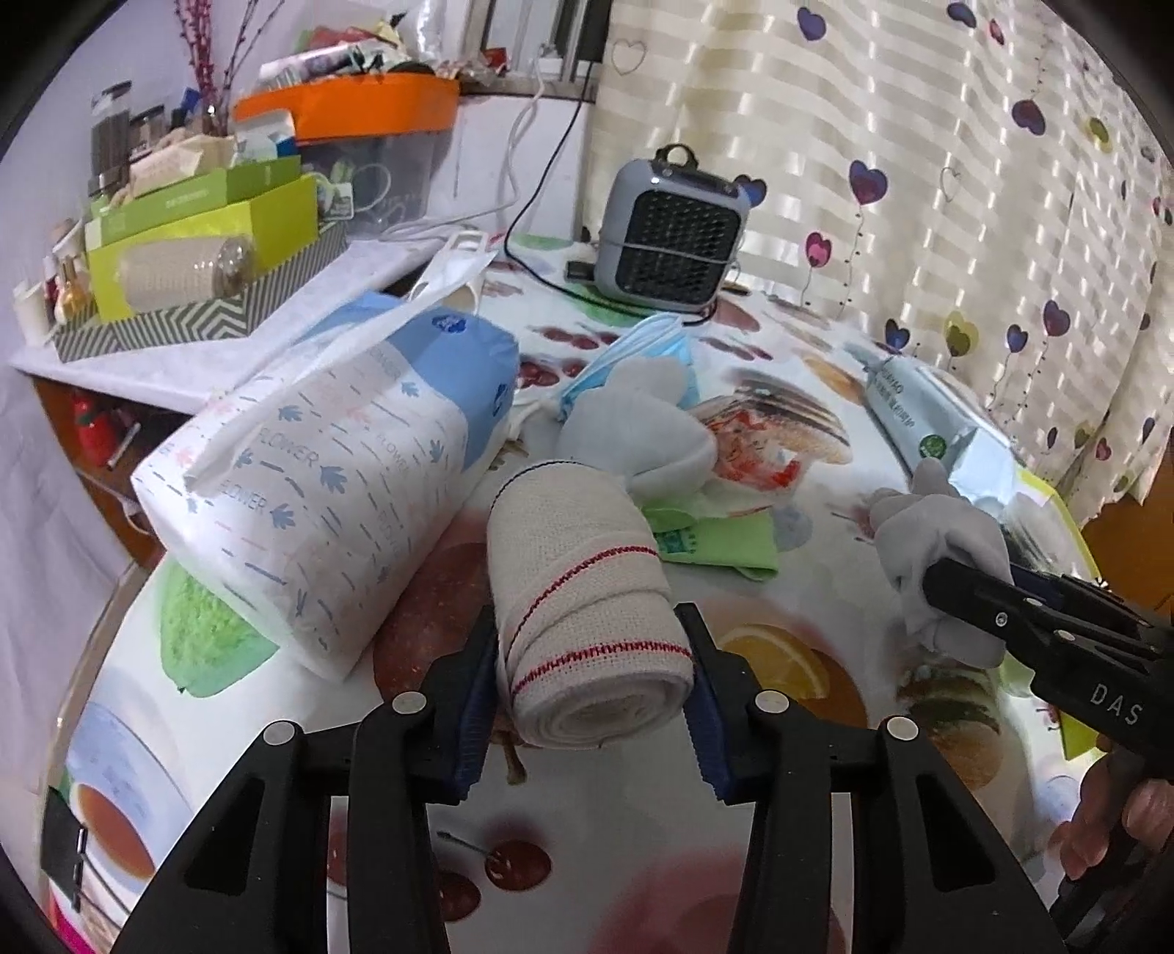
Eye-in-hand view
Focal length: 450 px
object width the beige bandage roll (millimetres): 40
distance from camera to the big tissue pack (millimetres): 101
